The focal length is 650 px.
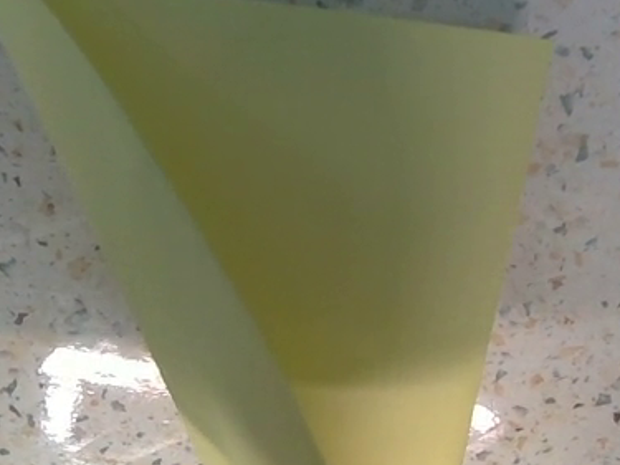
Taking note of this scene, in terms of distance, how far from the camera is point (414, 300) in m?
0.117

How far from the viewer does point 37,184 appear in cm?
10.7

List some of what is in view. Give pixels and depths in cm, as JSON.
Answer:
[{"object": "plane", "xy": [318, 212], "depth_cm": 11.1}]

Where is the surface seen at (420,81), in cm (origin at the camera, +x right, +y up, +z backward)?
(1.8, 2.4, -10.5)

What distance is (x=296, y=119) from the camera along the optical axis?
10.6 cm

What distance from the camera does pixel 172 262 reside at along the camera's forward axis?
11.1 cm

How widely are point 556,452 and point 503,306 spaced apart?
37 millimetres

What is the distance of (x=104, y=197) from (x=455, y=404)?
0.076 meters

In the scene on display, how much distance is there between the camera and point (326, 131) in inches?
4.19

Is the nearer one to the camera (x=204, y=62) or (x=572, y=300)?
(x=204, y=62)

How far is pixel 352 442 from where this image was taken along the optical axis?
0.123 m

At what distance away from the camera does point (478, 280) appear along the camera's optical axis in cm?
11.8

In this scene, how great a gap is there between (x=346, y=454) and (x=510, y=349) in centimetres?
3.8

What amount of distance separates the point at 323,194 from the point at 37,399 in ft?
0.215

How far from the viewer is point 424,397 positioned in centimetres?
12.3

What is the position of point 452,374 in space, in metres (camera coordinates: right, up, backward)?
(0.027, -0.027, -0.123)

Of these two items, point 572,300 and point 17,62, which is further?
point 572,300
